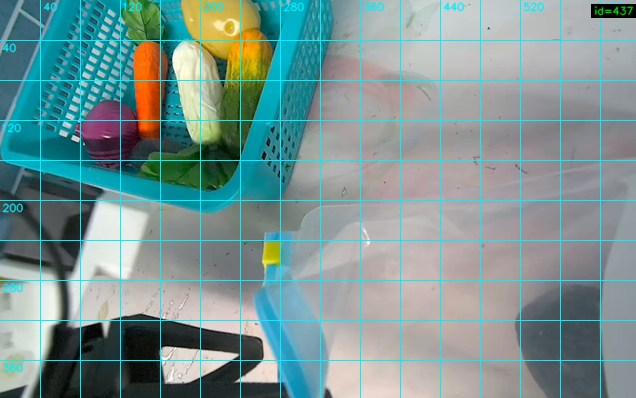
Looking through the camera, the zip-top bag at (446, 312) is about 25.3 centimetres away.
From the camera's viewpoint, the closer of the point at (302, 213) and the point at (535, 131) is the point at (535, 131).
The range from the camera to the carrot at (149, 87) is 42.8 centimetres.
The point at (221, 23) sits 36.7 centimetres from the camera.
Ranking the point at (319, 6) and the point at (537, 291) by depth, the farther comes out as the point at (319, 6).
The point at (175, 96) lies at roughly 44.4 centimetres from the camera.
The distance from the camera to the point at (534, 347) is 22.5 centimetres.
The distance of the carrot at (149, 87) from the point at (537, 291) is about 44.6 centimetres.
